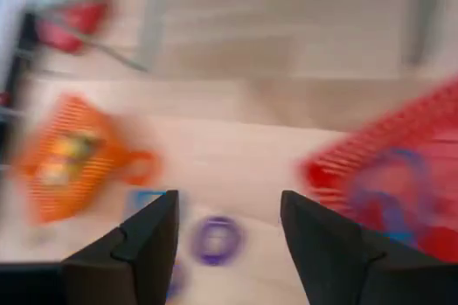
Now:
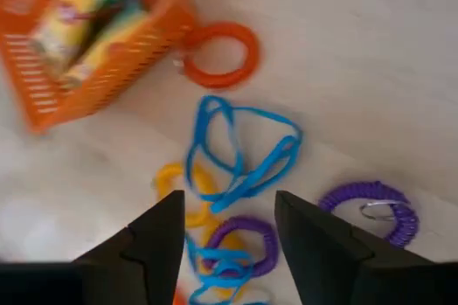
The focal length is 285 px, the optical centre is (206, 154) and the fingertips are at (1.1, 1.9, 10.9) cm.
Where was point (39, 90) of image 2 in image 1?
[45, 200]
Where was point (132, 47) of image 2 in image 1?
[91, 168]
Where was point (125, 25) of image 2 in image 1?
[90, 159]
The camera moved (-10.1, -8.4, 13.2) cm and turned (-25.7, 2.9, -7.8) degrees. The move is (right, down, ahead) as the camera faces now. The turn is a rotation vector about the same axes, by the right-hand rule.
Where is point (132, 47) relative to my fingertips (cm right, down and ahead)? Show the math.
Match in image 1: (91, 168)
Lens distortion: small
Corrected for the turn = (91, 168) rotated by (25.7, -2.9, 7.8) degrees = (70, 13)
Disparity in x = 70 - 132 = -62 px
Pixels from centre = 70 - 206 = -136 px
Depth = (focal length · move right - pixels from centre · move ahead) / disparity = (285 · (-10.1) - (-136) · 13.2) / (-62) = (-2878.5 - (-1795.2)) / (-62) = -1083.3 / (-62) = 17.5 cm
Right of the camera = (x - centre x) · depth / focal length = (132 - 206) · 17.5 / 285 = -4.5 cm
Down from the camera = (y - centre y) · depth / focal length = (47 - 154) · 17.5 / 285 = -6.6 cm
Offset = (right, down, depth) - fingertips = (-4.5, -6.6, 17.5) - (1.1, 1.9, 10.9) = (-5.6, -8.5, 6.6) cm
Is that point where the fingertips would close? no
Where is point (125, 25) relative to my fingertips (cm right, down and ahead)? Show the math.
Match in image 1: (90, 159)
Lens distortion: small
Corrected for the turn = (90, 159) rotated by (25.7, -2.9, 7.8) degrees = (68, 1)
Disparity in x = 68 - 125 = -57 px
Pixels from centre = 68 - 206 = -138 px
Depth = (focal length · move right - pixels from centre · move ahead) / disparity = (285 · (-10.1) - (-138) · 13.2) / (-57) = (-2878.5 - (-1821.6)) / (-57) = -1056.9 / (-57) = 18.5 cm
Right of the camera = (x - centre x) · depth / focal length = (125 - 206) · 18.5 / 285 = -5.3 cm
Down from the camera = (y - centre y) · depth / focal length = (25 - 154) · 18.5 / 285 = -8.4 cm
Offset = (right, down, depth) - fingertips = (-5.3, -8.4, 18.5) - (1.1, 1.9, 10.9) = (-6.4, -10.3, 7.6) cm
Is that point where the fingertips would close? no
